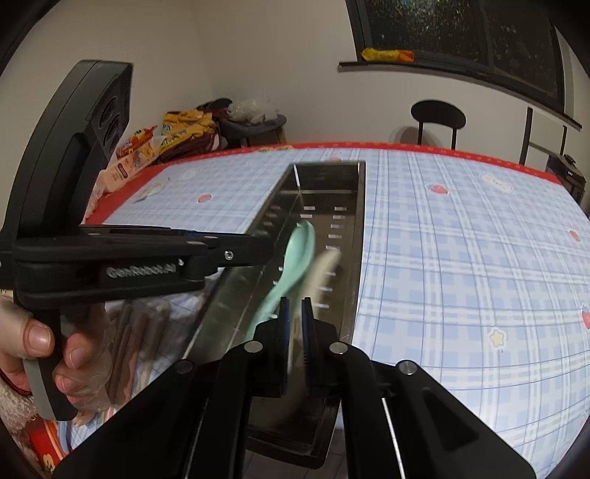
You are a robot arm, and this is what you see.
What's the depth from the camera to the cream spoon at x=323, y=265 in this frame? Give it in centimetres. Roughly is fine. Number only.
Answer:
20
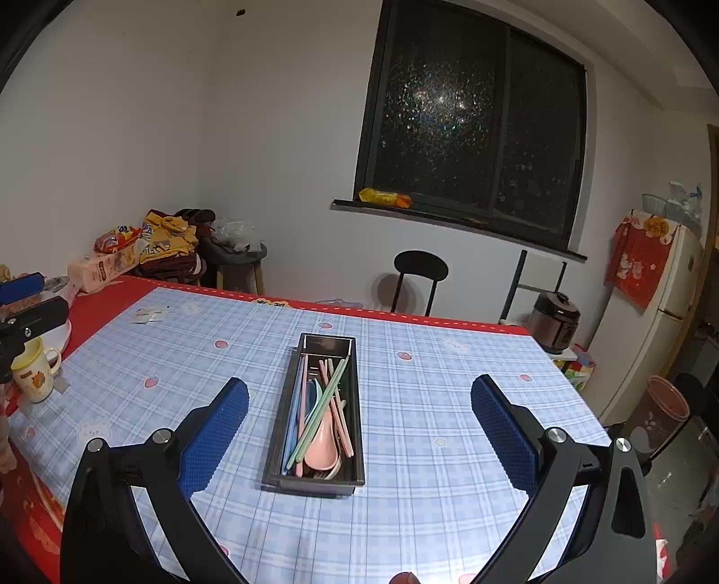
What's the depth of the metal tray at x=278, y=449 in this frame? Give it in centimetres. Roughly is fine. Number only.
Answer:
26
